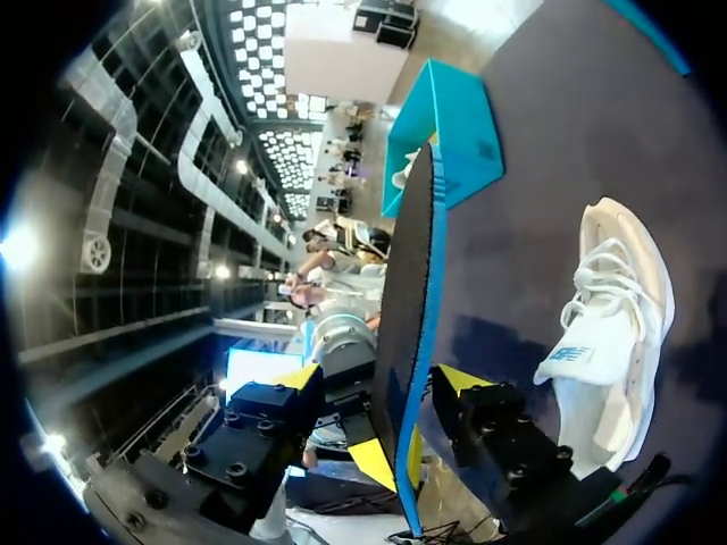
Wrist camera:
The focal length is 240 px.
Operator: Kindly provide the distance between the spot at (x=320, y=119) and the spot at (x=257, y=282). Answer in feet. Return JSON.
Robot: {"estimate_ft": 18.9}
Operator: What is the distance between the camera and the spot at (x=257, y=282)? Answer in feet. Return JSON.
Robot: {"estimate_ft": 24.6}
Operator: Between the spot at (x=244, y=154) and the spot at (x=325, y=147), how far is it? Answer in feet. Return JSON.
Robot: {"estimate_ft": 9.4}
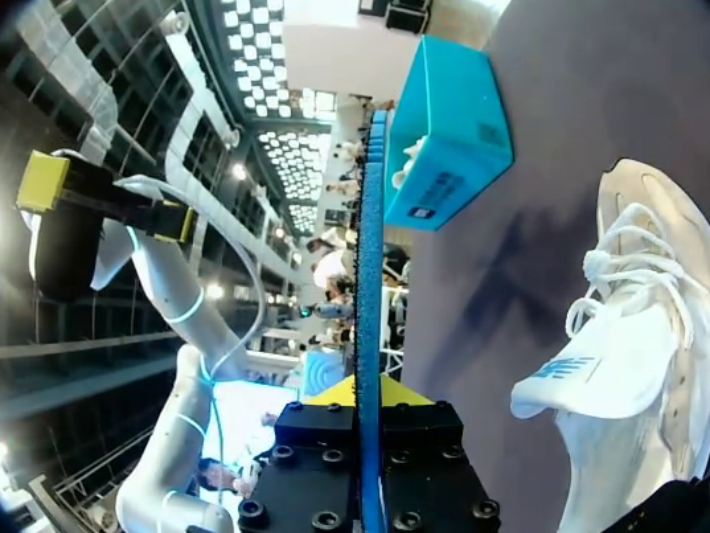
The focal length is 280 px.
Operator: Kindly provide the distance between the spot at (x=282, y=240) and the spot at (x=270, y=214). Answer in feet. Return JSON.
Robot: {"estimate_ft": 2.8}
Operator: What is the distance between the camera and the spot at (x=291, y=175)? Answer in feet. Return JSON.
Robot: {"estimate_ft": 25.5}
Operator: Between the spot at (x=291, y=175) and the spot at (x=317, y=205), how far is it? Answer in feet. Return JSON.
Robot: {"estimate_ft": 4.2}
